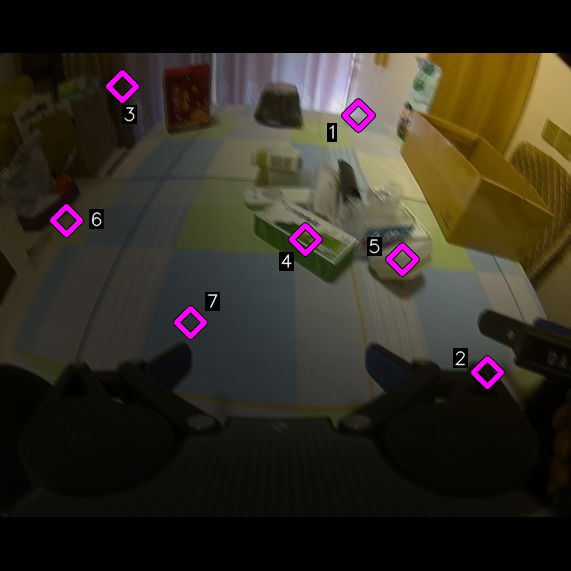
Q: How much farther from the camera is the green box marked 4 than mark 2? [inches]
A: ~8.6 inches.
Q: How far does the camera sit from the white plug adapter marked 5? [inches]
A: ~10.1 inches.
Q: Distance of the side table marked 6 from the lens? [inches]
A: ~28.0 inches.
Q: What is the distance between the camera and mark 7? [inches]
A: ~9.7 inches.
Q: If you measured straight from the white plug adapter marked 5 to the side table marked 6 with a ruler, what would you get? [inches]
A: ~40.1 inches.
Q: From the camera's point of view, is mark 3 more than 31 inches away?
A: Yes.
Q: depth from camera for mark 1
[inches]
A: ~47.9 inches.
